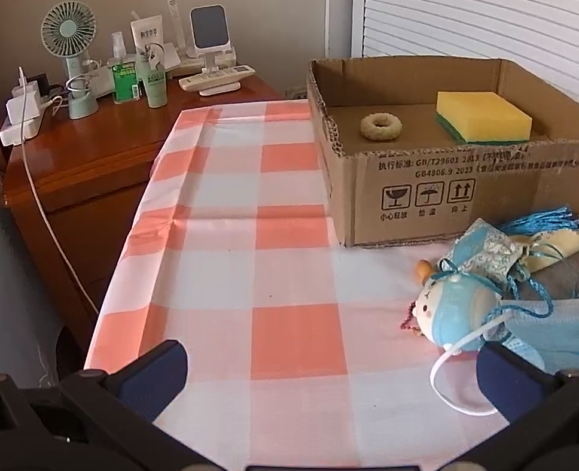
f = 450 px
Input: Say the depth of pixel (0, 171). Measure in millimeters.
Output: 666 millimeters
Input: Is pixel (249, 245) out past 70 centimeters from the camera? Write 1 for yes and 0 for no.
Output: 0
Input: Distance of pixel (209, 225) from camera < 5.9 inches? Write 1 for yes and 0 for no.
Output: 0
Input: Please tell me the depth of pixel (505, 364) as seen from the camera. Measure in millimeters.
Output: 110 millimeters
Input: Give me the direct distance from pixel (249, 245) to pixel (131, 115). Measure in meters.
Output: 0.484 meters
